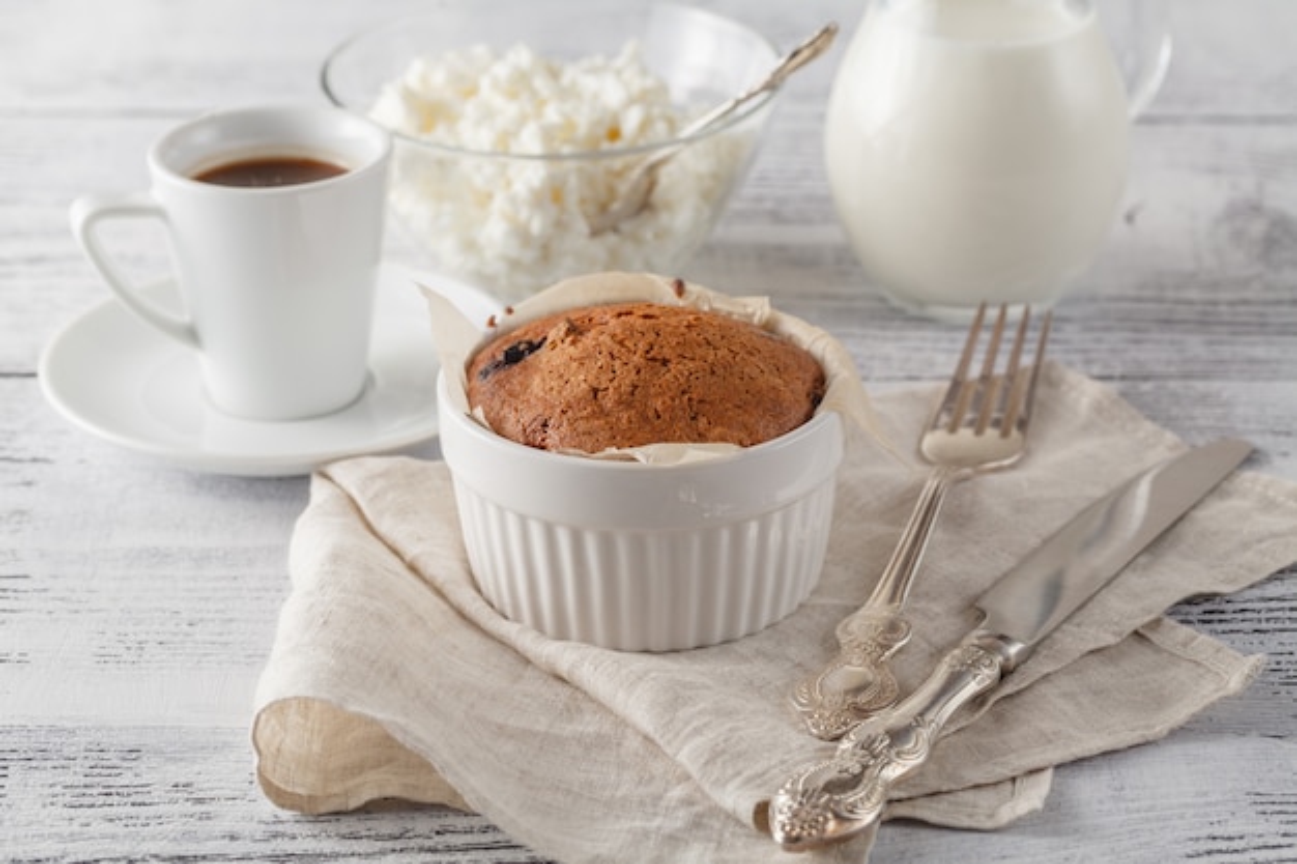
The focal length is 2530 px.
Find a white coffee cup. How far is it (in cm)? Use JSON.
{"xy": [262, 255], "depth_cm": 62.1}
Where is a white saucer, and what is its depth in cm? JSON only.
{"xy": [210, 440], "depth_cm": 63.2}
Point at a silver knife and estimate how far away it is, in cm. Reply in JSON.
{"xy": [993, 647], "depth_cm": 53.6}
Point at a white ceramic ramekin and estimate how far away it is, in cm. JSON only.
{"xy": [645, 533], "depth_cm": 53.3}
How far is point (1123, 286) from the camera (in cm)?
72.5
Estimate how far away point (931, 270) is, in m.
0.689
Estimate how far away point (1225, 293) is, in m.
0.720
